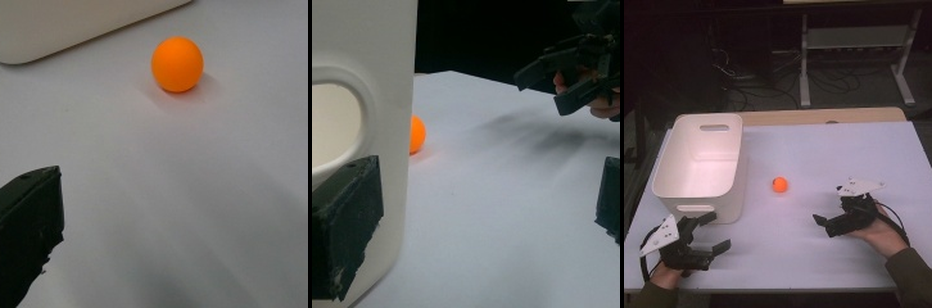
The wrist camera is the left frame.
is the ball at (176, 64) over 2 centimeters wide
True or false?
True

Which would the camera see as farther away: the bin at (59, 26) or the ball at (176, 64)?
The bin

